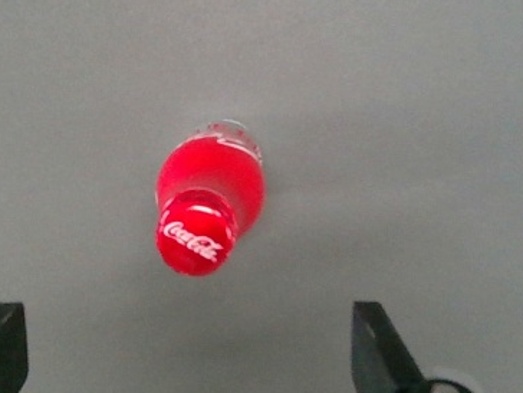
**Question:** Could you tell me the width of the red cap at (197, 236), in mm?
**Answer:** 26 mm, roughly.

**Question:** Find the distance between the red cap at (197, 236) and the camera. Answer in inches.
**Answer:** Roughly 7.1 in from the viewpoint.

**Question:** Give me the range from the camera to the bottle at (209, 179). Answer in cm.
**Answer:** About 21.1 cm from the camera.

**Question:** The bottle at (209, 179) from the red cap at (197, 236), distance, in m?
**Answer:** They're about 0.034 m apart.

